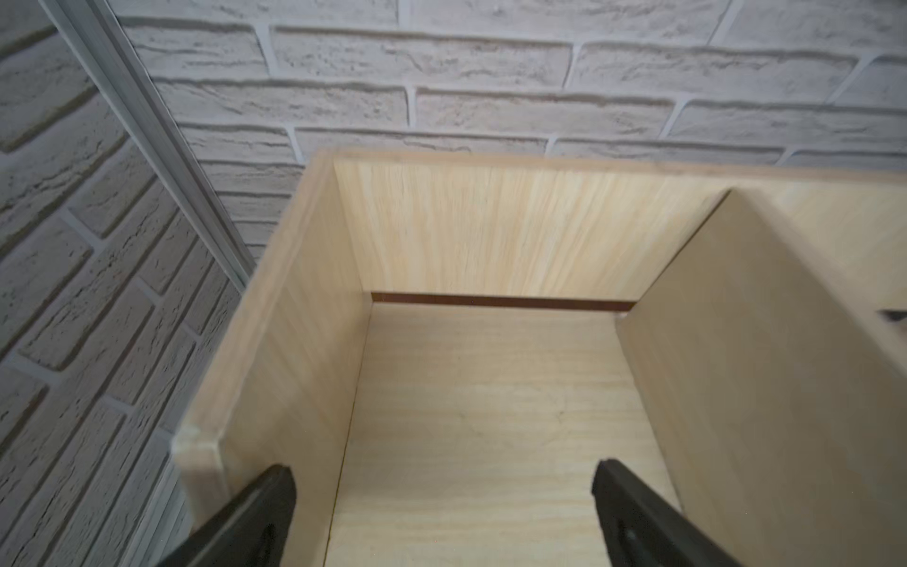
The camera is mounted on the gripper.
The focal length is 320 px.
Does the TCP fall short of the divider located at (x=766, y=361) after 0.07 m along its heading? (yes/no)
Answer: No.
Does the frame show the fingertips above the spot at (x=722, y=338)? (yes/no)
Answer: No.
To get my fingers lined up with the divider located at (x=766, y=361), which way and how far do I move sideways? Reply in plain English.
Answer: Measured sideways from the fingers, the position of the divider located at (x=766, y=361) is 0.135 m right.
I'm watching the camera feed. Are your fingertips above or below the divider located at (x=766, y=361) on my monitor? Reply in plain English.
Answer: In the shot, the fingertips are below the divider located at (x=766, y=361).
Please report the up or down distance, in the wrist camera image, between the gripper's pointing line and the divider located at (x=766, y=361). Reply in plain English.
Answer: In the gripper frame, the divider located at (x=766, y=361)'s up/down displacement from the approach line is 0.001 m up.
